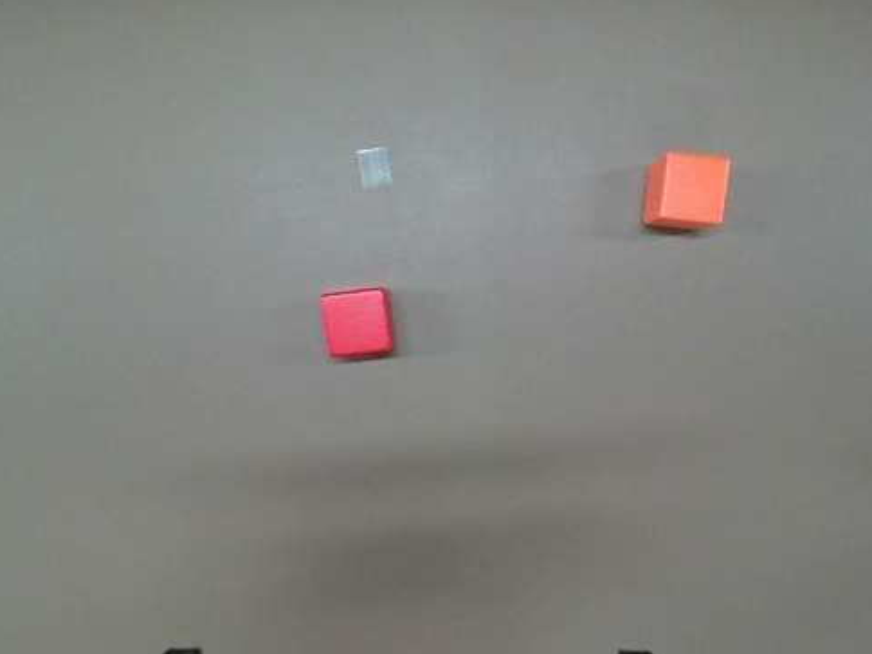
Input: More than 0.1 m wide: is that true of the block near (689,182)? Write 1 for yes and 0 for no.
Output: 0
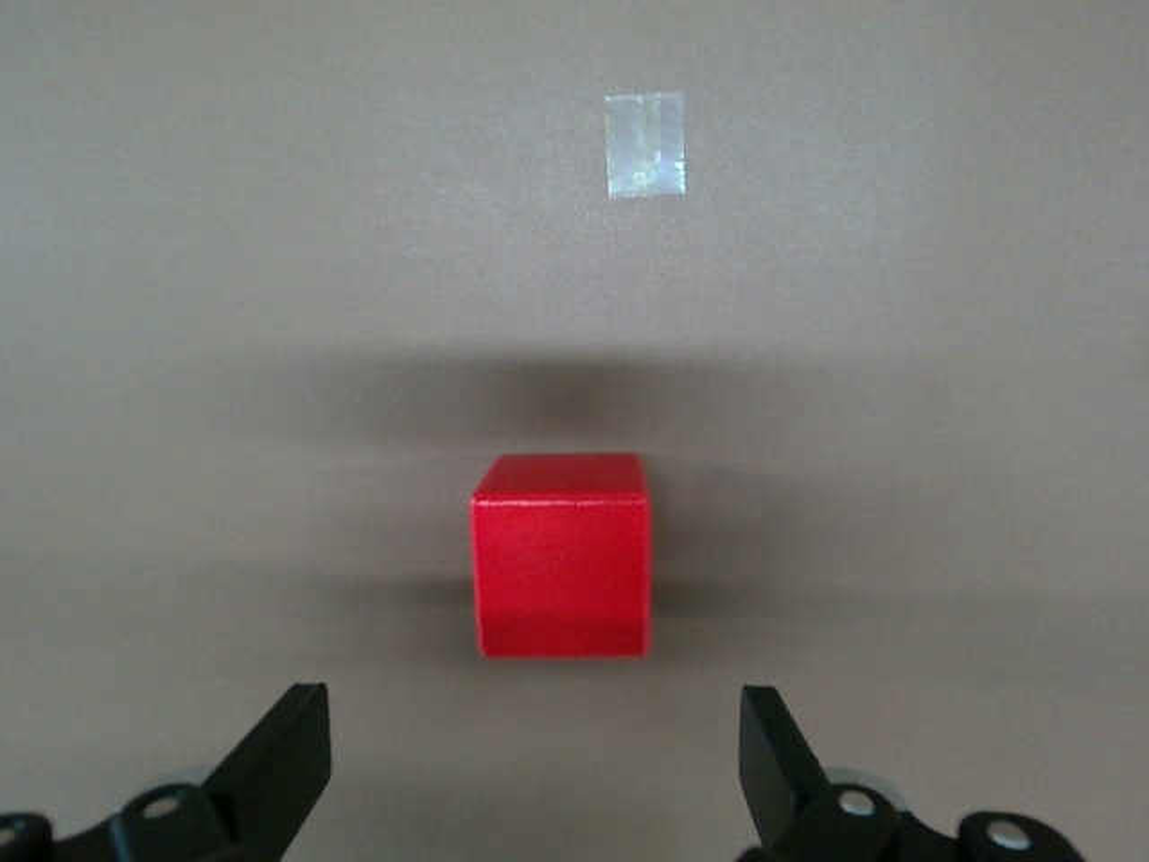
Input: More than 0.06 m wide: is that true of the red block? Write 1 for yes and 0 for no.
Output: 0
